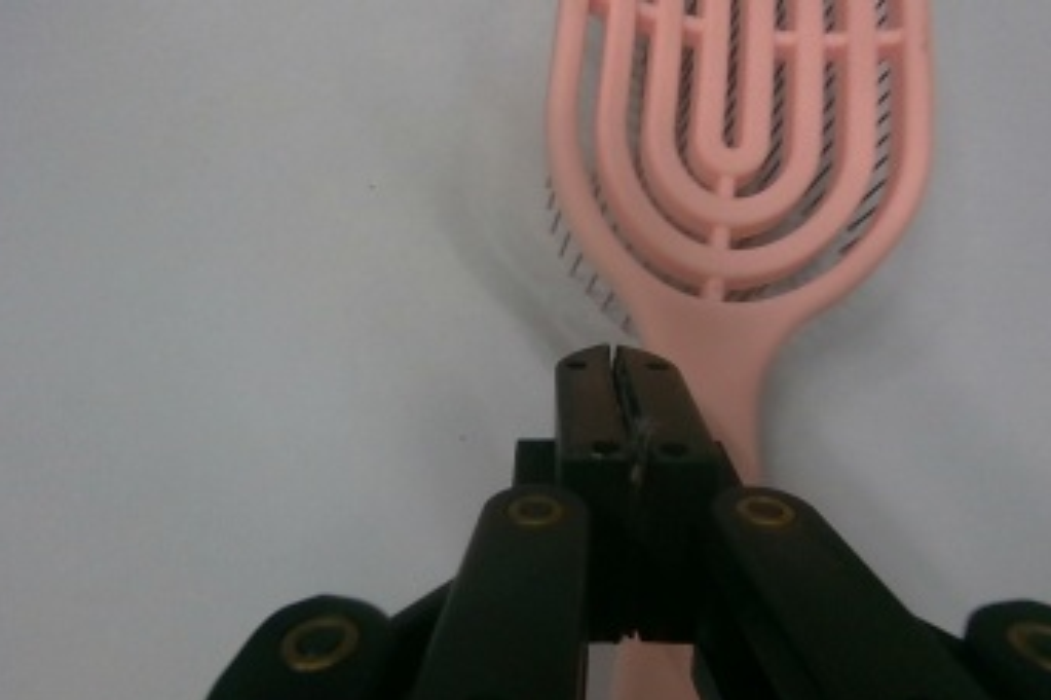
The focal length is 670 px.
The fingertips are 3.2cm off the table.
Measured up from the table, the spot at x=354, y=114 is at 0.0cm.
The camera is 14.2cm above the table.
